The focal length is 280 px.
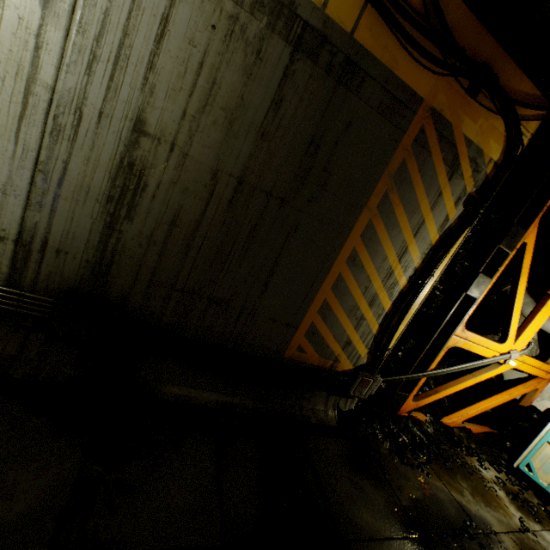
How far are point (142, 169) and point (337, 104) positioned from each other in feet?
8.42

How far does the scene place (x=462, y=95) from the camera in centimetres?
392

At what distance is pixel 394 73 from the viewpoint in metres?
3.57

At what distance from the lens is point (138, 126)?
3.08m

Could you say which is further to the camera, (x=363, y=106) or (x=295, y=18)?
(x=363, y=106)

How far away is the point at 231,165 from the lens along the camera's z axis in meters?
3.48

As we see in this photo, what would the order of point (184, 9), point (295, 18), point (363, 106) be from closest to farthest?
point (184, 9)
point (295, 18)
point (363, 106)

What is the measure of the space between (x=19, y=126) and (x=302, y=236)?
3.42 m

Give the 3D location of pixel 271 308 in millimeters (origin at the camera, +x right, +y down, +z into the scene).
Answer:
(-48, 530, 4402)

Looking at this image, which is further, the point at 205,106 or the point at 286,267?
the point at 286,267

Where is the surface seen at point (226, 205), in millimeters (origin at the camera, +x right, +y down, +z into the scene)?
(-643, -916, 3643)

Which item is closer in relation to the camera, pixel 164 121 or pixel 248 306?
pixel 164 121

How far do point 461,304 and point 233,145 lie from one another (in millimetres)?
5440

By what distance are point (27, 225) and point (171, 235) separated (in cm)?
155

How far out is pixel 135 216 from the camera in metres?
3.41

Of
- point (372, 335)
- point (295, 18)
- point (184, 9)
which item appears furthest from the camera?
point (372, 335)

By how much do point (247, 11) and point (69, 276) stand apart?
12.1ft

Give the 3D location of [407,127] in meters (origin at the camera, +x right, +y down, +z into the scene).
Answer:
(1.87, -2.08, 3.88)

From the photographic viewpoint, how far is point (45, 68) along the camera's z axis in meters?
2.71

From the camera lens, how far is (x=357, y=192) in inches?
159

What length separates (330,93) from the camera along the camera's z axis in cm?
346

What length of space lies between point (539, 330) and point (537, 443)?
3.30 metres

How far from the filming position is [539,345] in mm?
8109
